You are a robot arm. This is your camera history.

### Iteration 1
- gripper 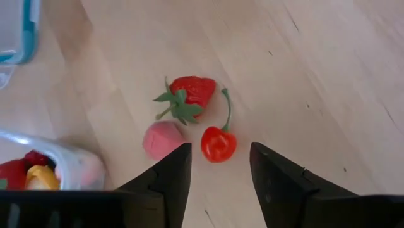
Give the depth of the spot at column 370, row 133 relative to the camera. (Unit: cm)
12.7 cm.


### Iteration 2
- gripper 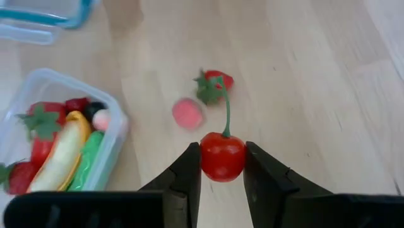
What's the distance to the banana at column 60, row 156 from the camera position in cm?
21.2 cm.

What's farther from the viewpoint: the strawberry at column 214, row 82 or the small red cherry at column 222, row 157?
The strawberry.

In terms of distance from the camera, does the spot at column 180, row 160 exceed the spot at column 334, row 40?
No.

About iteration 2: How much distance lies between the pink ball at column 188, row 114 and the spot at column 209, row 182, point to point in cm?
7.4 cm.


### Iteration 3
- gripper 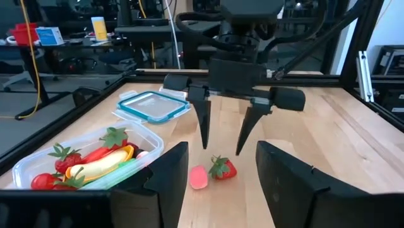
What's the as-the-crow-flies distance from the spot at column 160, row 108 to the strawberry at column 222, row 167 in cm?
27.2 cm.

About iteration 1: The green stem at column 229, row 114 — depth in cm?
15.5 cm.

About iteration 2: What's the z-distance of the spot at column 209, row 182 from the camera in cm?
21.3 cm.

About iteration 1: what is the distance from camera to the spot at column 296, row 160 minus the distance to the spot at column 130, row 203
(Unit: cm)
10.4 cm.

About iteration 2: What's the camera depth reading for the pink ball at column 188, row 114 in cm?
20.4 cm.

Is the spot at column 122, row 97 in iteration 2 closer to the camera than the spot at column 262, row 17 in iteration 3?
No.

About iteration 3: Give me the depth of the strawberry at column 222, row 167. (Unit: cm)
29.7 cm.

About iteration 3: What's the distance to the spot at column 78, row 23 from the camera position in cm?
311.9 cm.

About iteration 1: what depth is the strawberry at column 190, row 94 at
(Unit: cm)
14.0 cm.

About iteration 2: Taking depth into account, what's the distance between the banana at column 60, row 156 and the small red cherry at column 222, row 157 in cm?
20.0 cm.

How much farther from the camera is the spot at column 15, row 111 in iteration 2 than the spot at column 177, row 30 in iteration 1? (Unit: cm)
3.9 cm.

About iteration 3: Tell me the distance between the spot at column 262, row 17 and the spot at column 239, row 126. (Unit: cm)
27.6 cm.

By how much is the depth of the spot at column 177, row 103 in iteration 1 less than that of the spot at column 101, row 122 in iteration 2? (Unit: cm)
6.5 cm.

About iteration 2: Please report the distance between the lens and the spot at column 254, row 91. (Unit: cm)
21.8 cm.

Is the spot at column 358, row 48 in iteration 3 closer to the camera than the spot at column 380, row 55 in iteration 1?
No.

